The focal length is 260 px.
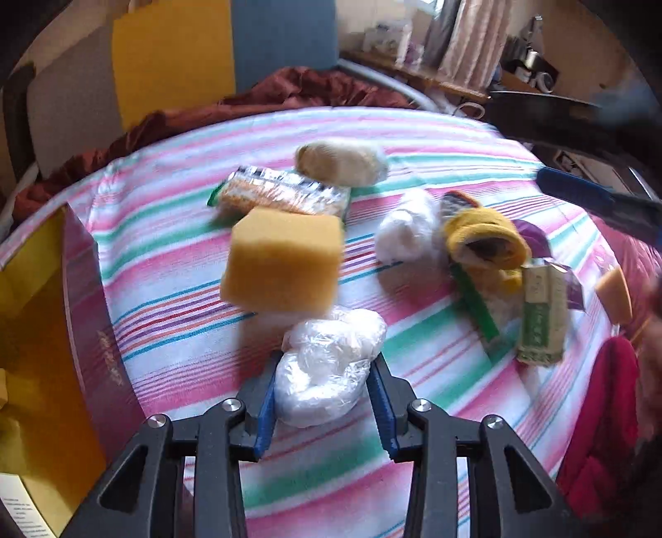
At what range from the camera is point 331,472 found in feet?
0.332

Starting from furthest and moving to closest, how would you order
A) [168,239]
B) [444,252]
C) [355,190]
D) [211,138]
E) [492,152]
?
[492,152]
[211,138]
[355,190]
[444,252]
[168,239]

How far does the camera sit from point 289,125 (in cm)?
27.6

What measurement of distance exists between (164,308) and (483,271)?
218 millimetres

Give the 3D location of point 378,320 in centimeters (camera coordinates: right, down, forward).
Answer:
(2.5, 1.6, 11.9)

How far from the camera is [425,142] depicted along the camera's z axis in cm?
30.5

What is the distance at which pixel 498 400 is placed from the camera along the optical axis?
12.8cm

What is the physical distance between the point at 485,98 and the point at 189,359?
4.561 feet

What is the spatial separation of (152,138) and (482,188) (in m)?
0.445

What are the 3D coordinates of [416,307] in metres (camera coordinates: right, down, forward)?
(0.059, 0.012, 0.159)

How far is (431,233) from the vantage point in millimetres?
155

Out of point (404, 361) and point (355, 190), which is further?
point (355, 190)

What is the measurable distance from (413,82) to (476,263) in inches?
33.84

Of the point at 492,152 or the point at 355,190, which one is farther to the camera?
the point at 492,152

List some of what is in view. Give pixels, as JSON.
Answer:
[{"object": "open maroon box", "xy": [89, 306]}]

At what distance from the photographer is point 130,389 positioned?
103 millimetres

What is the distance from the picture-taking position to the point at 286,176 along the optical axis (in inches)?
7.39

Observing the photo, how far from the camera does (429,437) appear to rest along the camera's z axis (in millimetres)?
61
